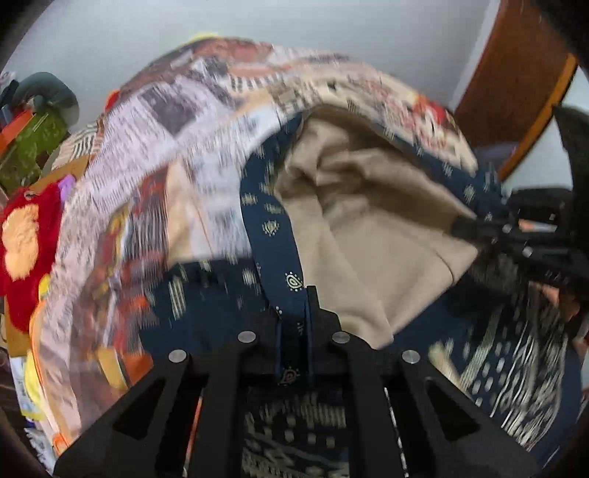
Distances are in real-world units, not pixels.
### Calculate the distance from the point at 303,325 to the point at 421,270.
98 mm

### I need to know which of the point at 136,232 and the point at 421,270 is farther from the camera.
The point at 136,232

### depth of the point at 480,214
122 mm

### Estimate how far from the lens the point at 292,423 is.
143 mm

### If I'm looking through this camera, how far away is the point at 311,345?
72 mm

